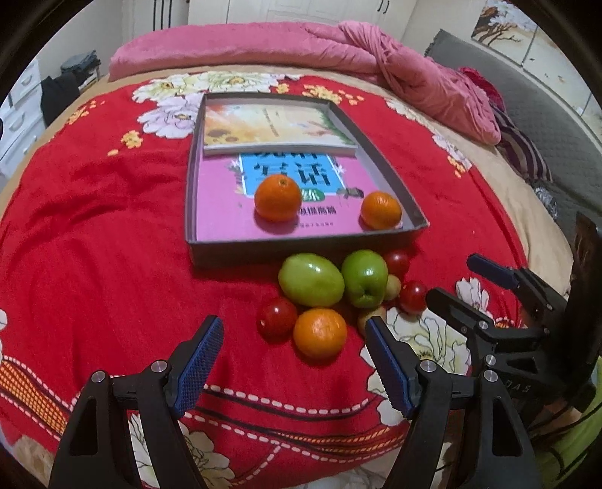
(1) For the spot at pixel (468, 223) and the spot at pixel (231, 196), whose distance to the camera is larger? Tell me briefly.
Solution: The spot at pixel (468, 223), by depth.
(2) How much farther from the camera is the spot at pixel (218, 142) than the spot at pixel (317, 439)? Tell me briefly.
Solution: Something like 4.1 inches.
(3) What distance is the spot at pixel (176, 157) from the camera at? Tell me briefly.
Solution: It's about 8.9 inches away.
